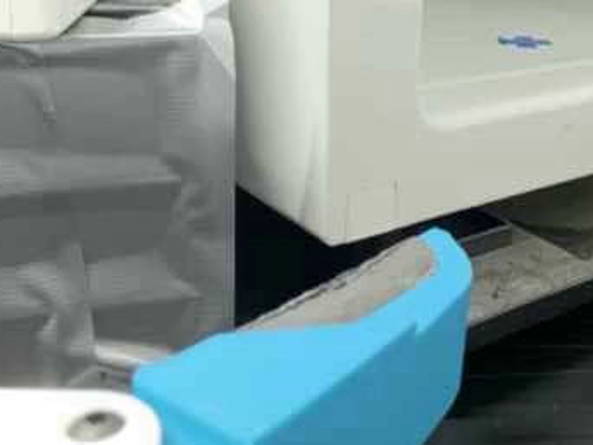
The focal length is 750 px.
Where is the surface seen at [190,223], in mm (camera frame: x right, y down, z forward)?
(-29, 0, 210)

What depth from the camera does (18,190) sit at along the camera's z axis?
199mm

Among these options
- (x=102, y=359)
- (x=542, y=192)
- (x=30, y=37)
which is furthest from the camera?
(x=542, y=192)

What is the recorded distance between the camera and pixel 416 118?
227mm

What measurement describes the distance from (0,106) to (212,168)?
0.05 metres

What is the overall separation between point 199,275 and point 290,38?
0.241 ft

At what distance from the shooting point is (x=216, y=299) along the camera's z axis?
0.731ft

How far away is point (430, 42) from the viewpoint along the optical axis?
34.4cm

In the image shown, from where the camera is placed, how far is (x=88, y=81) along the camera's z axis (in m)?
0.19

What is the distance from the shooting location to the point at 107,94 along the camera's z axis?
0.19 m

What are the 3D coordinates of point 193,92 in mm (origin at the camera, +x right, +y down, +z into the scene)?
(-27, -34, 194)

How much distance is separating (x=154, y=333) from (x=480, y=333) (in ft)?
0.31

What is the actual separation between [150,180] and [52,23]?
0.05 m

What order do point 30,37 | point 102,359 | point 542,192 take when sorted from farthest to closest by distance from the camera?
point 542,192 → point 102,359 → point 30,37

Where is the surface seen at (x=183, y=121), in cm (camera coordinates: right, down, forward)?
(-3.0, -2.7, 19.7)

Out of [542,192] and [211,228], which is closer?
[211,228]

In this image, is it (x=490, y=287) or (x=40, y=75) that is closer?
(x=40, y=75)

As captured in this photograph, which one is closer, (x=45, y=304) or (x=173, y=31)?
(x=173, y=31)

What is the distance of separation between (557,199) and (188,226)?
17.0 centimetres

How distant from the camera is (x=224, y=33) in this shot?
192mm

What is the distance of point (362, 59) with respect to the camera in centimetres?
21.1

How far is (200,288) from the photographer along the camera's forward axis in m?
0.22

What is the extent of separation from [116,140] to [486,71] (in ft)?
0.52
